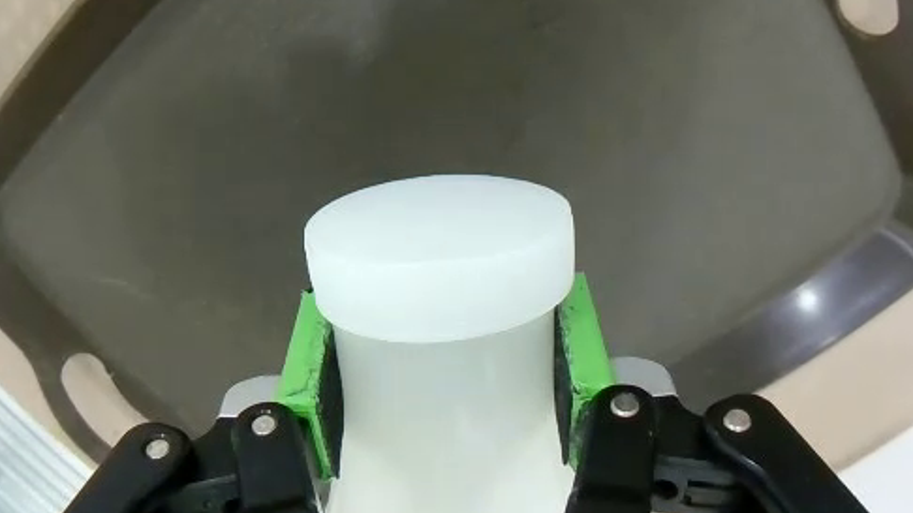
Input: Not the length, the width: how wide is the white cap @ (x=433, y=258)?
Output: 5 cm.
